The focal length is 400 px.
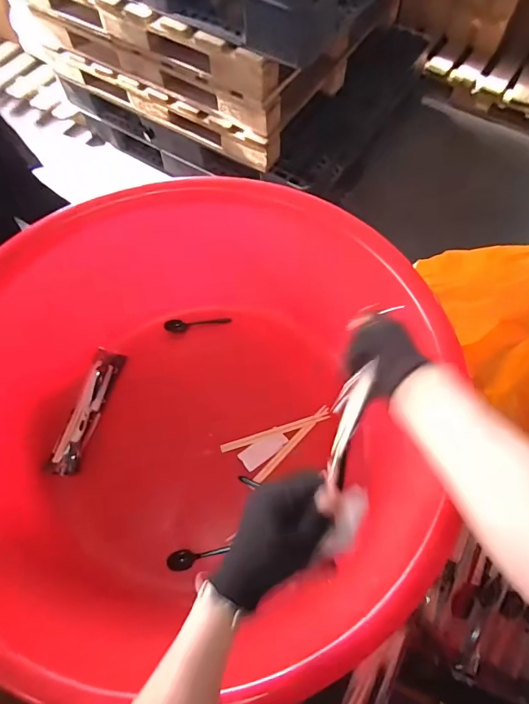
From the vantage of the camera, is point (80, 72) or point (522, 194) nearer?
point (80, 72)

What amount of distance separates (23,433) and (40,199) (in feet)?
3.042

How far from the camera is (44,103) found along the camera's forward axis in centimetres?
221.3

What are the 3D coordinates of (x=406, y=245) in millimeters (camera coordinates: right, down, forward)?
(911, -664, 2665)

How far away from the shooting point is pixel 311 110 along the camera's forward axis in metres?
1.746

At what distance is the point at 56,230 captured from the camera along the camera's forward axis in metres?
0.658

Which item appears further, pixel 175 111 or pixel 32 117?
pixel 32 117

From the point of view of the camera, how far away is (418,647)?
584 mm

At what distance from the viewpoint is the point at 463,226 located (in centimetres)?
242.7

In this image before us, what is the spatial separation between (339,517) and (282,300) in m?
0.578

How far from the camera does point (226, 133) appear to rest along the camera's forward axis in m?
1.608

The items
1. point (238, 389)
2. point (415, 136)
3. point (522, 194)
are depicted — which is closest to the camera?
point (238, 389)

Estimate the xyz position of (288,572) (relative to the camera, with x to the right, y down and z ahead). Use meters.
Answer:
(0.019, 0.176, 0.300)

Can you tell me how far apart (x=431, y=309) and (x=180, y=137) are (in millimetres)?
1681

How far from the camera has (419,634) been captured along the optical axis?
1.951ft

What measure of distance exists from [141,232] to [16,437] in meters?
0.401

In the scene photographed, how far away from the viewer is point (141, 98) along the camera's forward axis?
1.751 meters

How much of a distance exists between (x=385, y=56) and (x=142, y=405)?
185.2 cm

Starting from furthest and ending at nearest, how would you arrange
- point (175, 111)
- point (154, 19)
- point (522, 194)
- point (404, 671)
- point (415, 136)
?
point (415, 136) > point (522, 194) > point (175, 111) > point (154, 19) > point (404, 671)

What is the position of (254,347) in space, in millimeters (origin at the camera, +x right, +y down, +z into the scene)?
(-21, -5, 843)

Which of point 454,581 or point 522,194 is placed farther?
point 522,194

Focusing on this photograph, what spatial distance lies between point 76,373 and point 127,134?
1.707m

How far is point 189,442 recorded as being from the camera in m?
0.763
